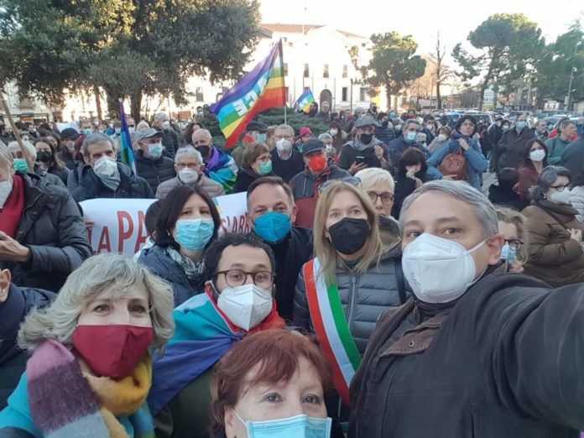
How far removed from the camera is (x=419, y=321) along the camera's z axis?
1.56m

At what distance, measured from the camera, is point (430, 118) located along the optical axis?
16844mm

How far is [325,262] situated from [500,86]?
61.6 metres

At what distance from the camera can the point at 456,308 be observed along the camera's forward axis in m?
1.28

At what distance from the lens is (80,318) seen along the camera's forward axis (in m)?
1.70

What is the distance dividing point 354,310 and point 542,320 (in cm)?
141

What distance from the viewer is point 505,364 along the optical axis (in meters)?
1.06

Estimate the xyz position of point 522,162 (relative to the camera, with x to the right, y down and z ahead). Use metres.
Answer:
(3.54, -0.87, 6.96)

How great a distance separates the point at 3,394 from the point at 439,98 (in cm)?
5456

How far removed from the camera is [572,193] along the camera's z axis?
16.6ft

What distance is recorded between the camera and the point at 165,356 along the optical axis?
2039 mm

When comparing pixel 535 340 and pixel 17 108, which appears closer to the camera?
pixel 535 340

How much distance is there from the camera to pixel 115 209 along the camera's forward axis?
13.3 ft

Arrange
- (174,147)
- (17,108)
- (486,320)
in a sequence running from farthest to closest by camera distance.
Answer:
(17,108) > (174,147) > (486,320)

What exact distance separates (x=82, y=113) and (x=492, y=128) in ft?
135

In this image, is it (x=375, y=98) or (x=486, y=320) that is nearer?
(x=486, y=320)

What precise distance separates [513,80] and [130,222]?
5988cm

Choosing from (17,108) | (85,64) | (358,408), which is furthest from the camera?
(17,108)

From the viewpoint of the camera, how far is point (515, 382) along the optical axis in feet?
3.40

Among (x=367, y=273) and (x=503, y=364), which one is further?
(x=367, y=273)

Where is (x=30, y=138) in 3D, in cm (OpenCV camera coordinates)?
(-747, -231, 1294)

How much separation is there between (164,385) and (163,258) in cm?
95

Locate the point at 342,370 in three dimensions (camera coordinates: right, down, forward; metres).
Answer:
(0.25, 0.75, 2.25)
